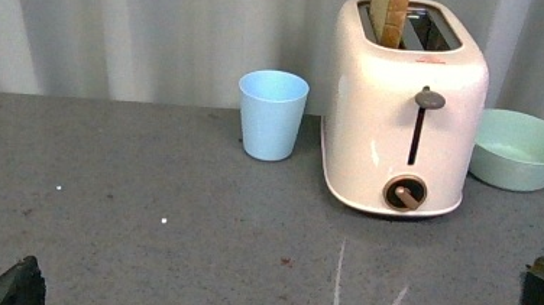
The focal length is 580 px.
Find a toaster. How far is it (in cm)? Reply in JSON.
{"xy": [400, 123], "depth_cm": 50.4}
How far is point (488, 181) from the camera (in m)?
0.635
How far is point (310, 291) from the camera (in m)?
0.487
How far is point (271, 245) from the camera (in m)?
0.538
